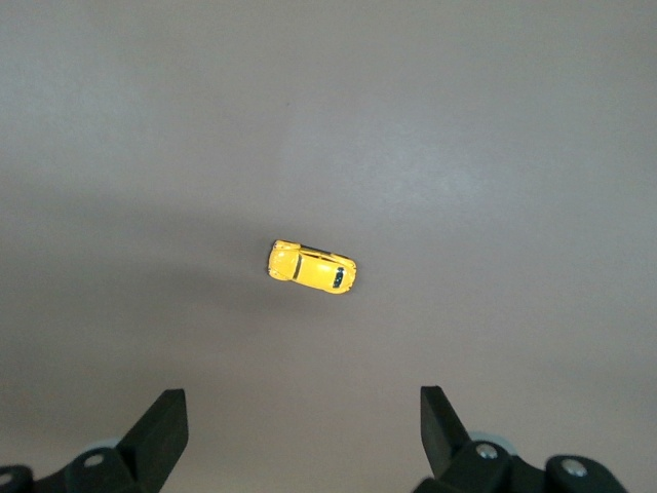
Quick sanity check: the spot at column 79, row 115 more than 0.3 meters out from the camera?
Yes.
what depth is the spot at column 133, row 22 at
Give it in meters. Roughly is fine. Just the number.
0.46
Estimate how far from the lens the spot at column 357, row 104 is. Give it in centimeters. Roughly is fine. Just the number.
47
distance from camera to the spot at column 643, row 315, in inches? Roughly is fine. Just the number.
19
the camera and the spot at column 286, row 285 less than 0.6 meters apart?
Yes.
